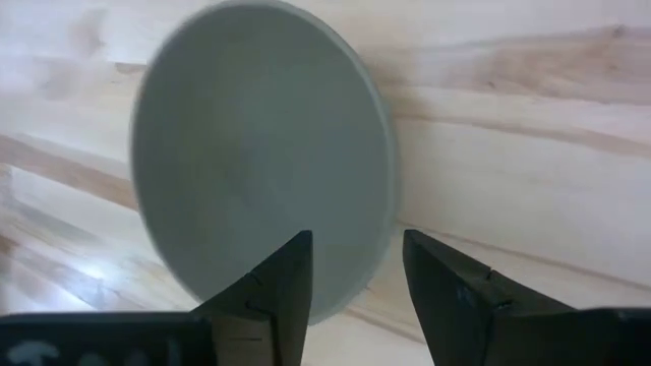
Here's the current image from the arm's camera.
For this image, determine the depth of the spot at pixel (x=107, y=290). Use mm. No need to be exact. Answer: about 350 mm
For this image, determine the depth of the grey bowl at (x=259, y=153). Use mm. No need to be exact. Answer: about 200 mm
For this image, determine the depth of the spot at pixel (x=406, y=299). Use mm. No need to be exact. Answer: about 202 mm
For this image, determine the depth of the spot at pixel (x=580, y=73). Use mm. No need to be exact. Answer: about 149 mm
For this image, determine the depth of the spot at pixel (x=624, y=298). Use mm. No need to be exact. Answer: about 154 mm
